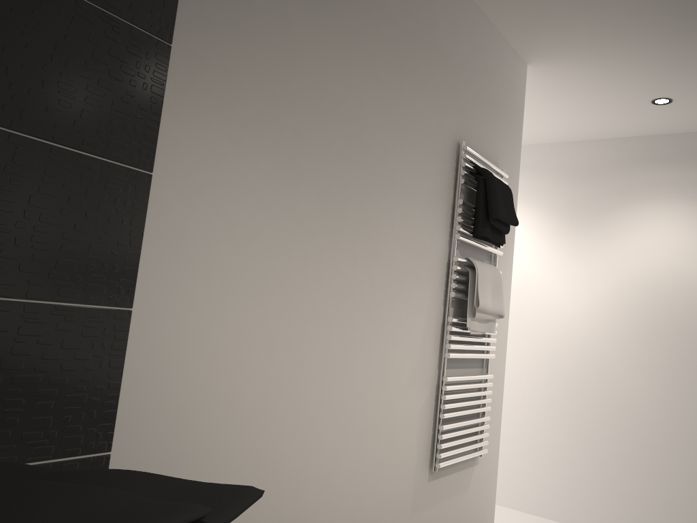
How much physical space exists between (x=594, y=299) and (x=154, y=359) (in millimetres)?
3382

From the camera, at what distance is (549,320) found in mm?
4108

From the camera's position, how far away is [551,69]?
3119 mm

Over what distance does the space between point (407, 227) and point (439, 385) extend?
663mm

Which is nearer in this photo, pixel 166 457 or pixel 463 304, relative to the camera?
pixel 166 457

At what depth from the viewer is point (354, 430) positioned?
1872 millimetres

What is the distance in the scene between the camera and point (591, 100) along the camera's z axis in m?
3.47

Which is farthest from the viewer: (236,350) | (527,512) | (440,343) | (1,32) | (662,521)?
(527,512)

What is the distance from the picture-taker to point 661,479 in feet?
11.8

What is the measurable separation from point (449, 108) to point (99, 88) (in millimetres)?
1523

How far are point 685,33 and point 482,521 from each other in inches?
91.9

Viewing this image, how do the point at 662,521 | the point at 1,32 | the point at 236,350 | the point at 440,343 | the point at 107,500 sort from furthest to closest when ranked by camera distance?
the point at 662,521 → the point at 440,343 → the point at 236,350 → the point at 1,32 → the point at 107,500

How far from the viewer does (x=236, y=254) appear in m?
1.45

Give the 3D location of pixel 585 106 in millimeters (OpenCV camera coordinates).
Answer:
(1400, -799, 3571)

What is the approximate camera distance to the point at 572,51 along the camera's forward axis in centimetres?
290

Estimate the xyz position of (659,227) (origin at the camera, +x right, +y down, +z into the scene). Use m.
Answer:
(1.97, -0.09, 3.81)

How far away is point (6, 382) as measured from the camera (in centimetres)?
101

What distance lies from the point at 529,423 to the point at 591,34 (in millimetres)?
2557

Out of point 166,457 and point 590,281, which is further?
point 590,281

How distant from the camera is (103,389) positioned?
1.16 meters

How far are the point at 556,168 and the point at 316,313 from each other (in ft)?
10.1

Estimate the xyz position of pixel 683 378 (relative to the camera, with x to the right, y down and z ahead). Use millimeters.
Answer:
(2004, 820, 3607)

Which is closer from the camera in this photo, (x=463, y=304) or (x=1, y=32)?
(x=1, y=32)
